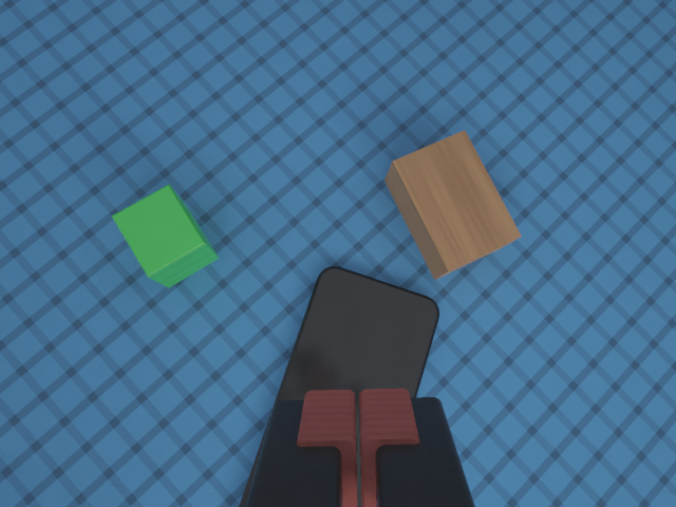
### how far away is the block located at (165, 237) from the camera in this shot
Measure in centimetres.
Approximately 26.6 centimetres.

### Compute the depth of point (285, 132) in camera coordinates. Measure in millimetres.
323 millimetres.

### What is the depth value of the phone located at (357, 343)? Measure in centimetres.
Close to 29.4 centimetres.

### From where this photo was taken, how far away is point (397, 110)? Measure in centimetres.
It's 33.0 centimetres away.

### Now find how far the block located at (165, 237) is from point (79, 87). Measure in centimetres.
About 12.6 centimetres.

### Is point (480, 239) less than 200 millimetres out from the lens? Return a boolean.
False

